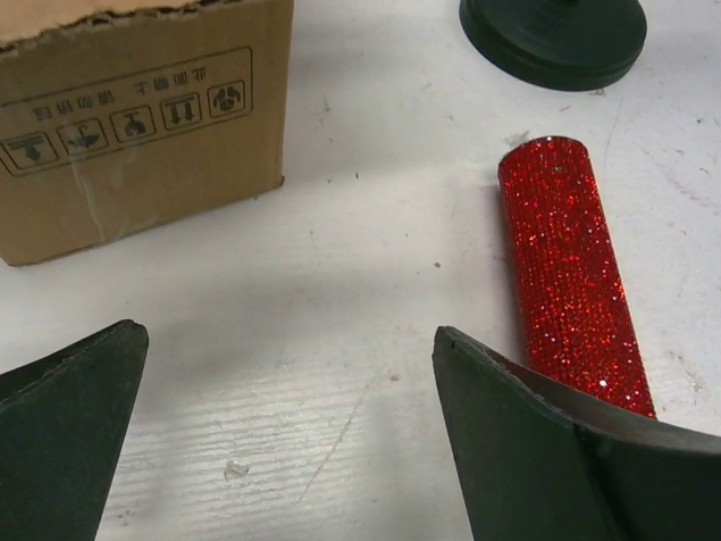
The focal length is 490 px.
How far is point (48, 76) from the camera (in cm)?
13.7
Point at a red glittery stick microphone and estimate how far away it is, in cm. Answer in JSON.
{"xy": [576, 317], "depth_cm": 18.1}
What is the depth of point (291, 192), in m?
0.237
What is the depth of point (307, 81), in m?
0.270
